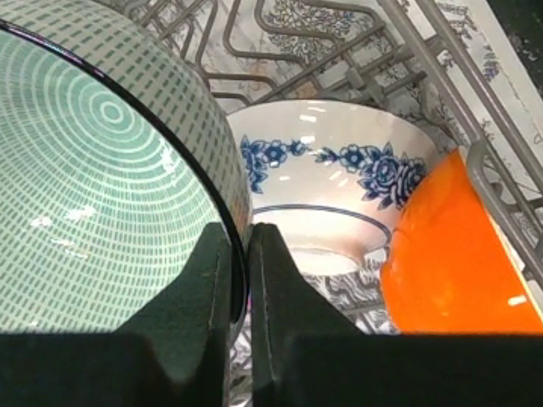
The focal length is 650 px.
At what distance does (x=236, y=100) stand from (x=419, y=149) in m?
0.153

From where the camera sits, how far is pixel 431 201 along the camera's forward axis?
0.267 metres

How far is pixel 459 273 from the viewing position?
0.249 m

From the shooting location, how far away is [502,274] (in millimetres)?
233

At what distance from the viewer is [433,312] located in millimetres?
260

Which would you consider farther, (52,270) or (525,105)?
(525,105)

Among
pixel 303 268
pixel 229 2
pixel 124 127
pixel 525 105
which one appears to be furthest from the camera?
pixel 229 2

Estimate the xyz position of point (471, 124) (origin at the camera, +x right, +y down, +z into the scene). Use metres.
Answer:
(0.099, -0.040, 0.324)

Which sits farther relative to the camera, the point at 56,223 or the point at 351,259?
the point at 351,259

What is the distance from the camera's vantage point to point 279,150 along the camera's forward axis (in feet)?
0.941

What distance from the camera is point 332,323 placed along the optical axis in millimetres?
89

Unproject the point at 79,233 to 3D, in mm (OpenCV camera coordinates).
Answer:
(-56, 9, 190)

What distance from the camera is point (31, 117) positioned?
0.175 m

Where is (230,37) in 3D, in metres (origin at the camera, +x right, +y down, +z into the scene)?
(-0.025, -0.101, 0.388)

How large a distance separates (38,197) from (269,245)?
93 mm

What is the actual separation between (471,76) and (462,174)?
0.079 m

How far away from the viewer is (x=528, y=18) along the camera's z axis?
28.0 centimetres

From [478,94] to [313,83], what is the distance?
9.5cm

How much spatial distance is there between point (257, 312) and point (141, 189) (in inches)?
3.69

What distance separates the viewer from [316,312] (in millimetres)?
93

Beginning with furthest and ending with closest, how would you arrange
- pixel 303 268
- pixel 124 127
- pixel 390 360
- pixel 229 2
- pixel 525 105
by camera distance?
pixel 229 2, pixel 303 268, pixel 525 105, pixel 124 127, pixel 390 360

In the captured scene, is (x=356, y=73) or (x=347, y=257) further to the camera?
(x=356, y=73)

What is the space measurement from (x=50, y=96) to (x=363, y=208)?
16.1cm
